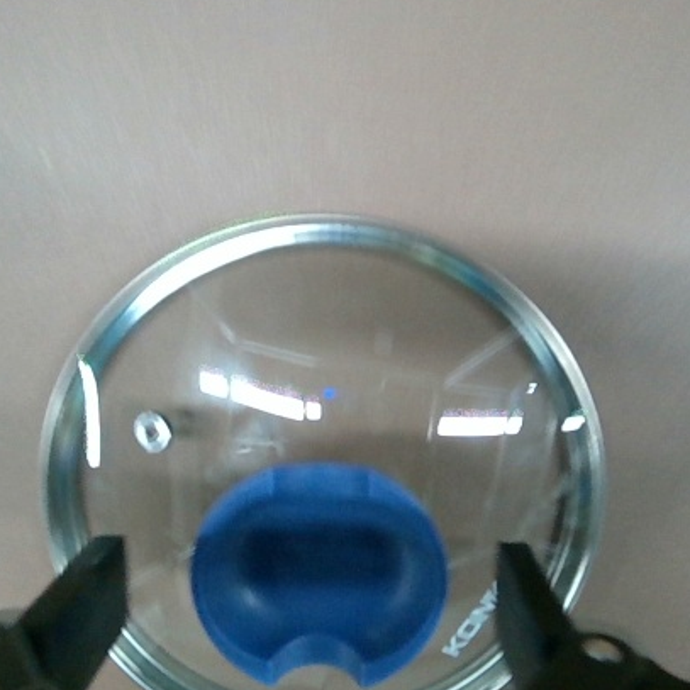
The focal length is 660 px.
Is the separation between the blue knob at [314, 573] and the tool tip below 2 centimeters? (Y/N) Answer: Y
